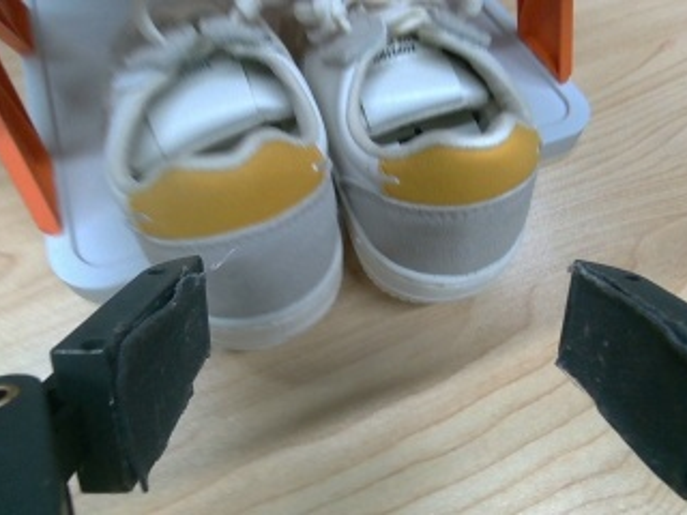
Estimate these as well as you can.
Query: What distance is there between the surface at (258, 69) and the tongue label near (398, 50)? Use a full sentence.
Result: From the surface at (258, 69) to the tongue label near (398, 50) it is 47 millimetres.
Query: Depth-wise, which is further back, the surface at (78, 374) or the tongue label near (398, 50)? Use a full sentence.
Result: Of the surface at (78, 374) and the tongue label near (398, 50), the one sitting further away is the tongue label near (398, 50).
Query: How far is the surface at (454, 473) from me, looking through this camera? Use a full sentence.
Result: The distance from the camera to the surface at (454, 473) is 152 millimetres.
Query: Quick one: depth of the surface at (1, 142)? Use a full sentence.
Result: The surface at (1, 142) lies at roughly 158 millimetres from the camera.
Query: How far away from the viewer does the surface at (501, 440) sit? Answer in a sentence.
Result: The distance from the camera to the surface at (501, 440) comes out to 157 millimetres.
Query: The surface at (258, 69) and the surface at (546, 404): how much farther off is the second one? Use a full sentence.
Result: The surface at (546, 404) sits deeper in the scene than the surface at (258, 69), by 24 millimetres.
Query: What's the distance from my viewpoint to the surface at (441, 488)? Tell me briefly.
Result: The depth of the surface at (441, 488) is 150 millimetres.
